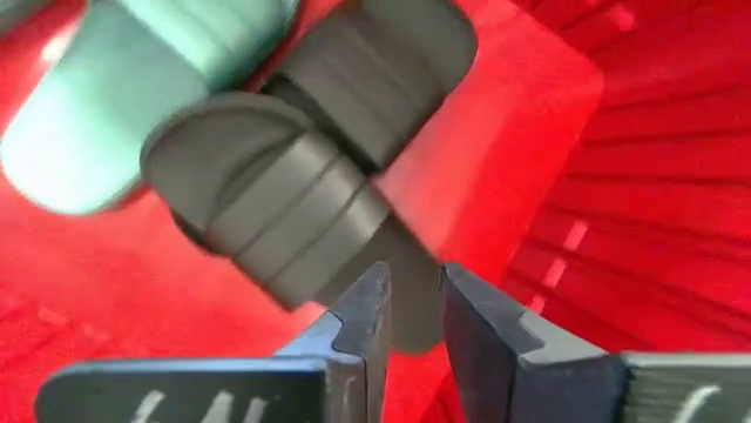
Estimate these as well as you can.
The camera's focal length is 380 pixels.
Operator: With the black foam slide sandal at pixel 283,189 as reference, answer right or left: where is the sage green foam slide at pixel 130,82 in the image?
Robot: left
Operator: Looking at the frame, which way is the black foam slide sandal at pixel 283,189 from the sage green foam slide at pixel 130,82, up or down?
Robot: down
